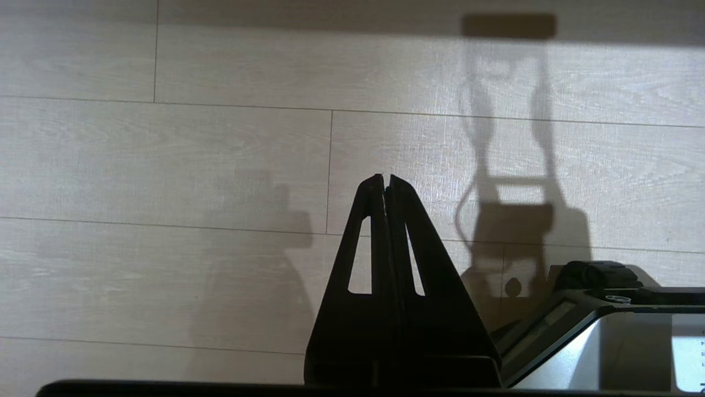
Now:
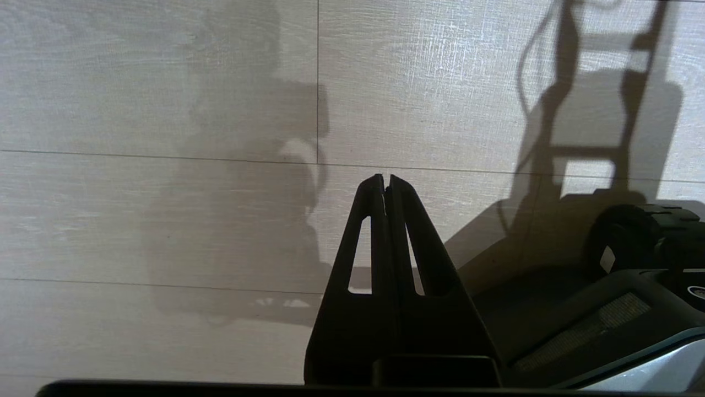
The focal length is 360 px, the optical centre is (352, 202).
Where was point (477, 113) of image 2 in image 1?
[447, 194]
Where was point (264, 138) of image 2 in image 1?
[286, 213]
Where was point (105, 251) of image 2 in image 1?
[138, 310]
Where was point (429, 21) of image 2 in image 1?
[407, 133]
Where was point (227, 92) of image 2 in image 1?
[262, 179]
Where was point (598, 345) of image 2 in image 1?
[544, 338]
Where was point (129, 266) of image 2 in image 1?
[155, 326]
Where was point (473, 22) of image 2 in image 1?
[436, 133]
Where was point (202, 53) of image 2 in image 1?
[248, 152]
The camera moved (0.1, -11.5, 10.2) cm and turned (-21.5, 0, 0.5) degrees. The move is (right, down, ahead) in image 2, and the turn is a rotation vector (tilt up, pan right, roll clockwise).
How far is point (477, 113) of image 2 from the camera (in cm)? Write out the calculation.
Same point in image 1: (447, 194)
Lens distortion: small
With the camera's turn undone = (447, 194) rotated by (21.5, 0, -0.5) degrees = (454, 50)
Shift in y = 50 - 113 = -63 px
Pixels from centre = 50 - 202 = -152 px
Depth = (focal length * move down - pixels from centre * move ahead) / shift = (360 * (-11.5) - (-152) * 10.2) / (-63) = (-4140 - (-1550.4)) / (-63) = -2589.6 / (-63) = 41.1 cm
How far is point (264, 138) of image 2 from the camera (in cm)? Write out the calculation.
Same point in image 1: (286, 213)
Lens distortion: small
With the camera's turn undone = (286, 213) rotated by (21.5, 0, -0.5) degrees = (281, 73)
Shift in y = 73 - 138 = -65 px
Pixels from centre = 73 - 202 = -129 px
Depth = (focal length * move down - pixels from centre * move ahead) / shift = (360 * (-11.5) - (-129) * 10.2) / (-65) = (-4140 - (-1315.8)) / (-65) = -2824.2 / (-65) = 43.4 cm
